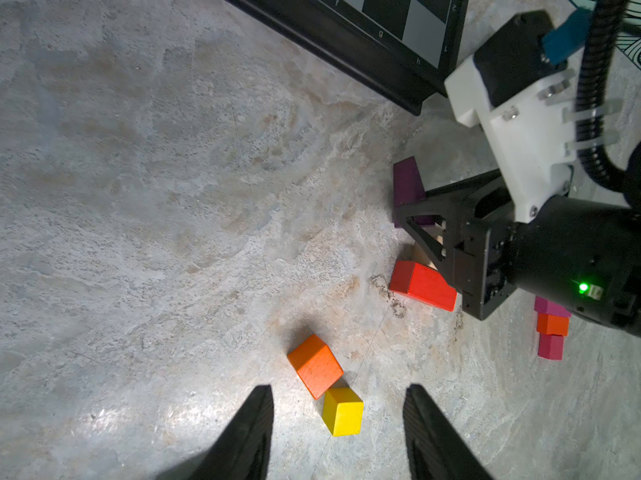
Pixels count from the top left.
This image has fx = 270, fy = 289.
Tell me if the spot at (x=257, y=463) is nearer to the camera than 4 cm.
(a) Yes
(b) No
(b)
